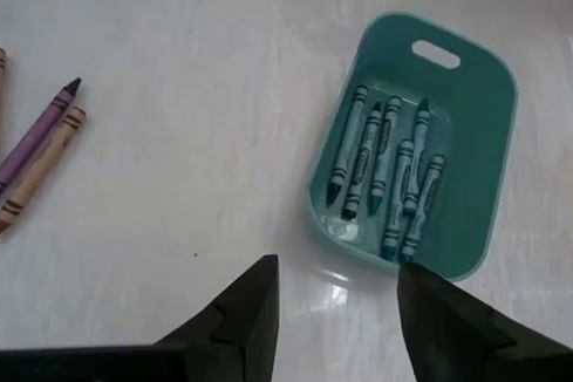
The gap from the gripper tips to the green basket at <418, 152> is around 186 millimetres.
